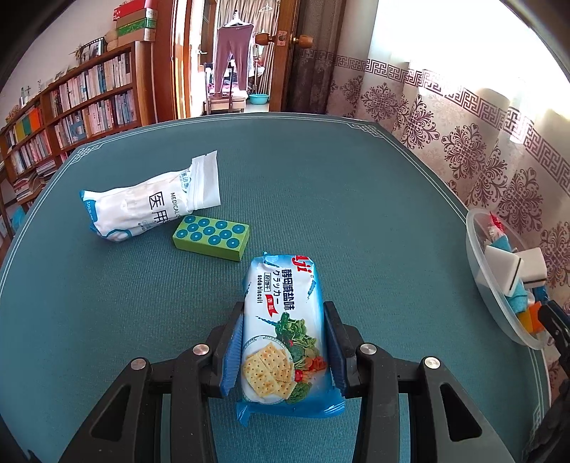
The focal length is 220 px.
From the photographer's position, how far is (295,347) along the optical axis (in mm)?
93

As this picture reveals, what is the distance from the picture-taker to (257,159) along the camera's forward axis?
27.4 cm

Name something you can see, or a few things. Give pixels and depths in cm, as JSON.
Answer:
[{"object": "teal table", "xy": [356, 213], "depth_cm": 22.8}, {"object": "white medical pack", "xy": [143, 206], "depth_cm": 14.7}, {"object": "blue-and-white soda biscuit packet", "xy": [285, 281], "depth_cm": 11.4}, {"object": "green studded block", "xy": [210, 237], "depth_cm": 16.7}]

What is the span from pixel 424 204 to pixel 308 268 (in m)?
0.245

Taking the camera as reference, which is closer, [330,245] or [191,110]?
[330,245]

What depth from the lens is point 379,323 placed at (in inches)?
5.93

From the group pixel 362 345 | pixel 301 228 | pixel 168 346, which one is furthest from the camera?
pixel 301 228

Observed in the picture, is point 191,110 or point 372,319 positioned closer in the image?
point 372,319

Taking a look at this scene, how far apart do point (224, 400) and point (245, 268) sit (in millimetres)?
100

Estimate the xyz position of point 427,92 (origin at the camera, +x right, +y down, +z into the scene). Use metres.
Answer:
(0.297, -0.335, 0.299)

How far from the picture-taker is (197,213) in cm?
20.1

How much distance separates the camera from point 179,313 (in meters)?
0.139

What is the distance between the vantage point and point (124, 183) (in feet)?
0.736

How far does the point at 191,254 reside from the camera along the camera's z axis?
0.563 ft

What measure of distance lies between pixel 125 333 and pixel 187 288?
62 mm

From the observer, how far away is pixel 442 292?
0.174 m

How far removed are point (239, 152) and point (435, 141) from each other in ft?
1.357

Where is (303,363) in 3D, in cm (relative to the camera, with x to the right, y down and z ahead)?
(0.8, 5.0, 8.9)
